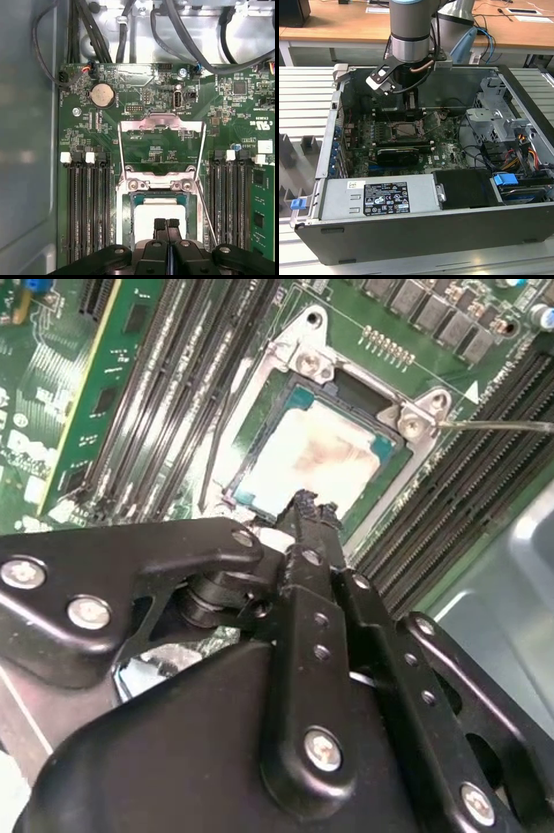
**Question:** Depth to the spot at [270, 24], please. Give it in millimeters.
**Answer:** about 213 mm

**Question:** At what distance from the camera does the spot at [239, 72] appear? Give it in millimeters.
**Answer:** about 199 mm

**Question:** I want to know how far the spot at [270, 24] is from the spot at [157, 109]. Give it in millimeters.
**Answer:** about 141 mm

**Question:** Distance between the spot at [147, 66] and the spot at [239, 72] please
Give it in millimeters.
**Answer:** about 84 mm

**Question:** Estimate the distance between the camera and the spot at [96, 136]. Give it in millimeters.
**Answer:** about 205 mm

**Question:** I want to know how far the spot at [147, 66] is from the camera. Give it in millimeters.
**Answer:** about 206 mm

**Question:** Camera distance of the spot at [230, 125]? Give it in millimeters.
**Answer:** about 198 mm

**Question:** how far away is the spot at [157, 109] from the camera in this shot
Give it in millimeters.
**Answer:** about 203 mm

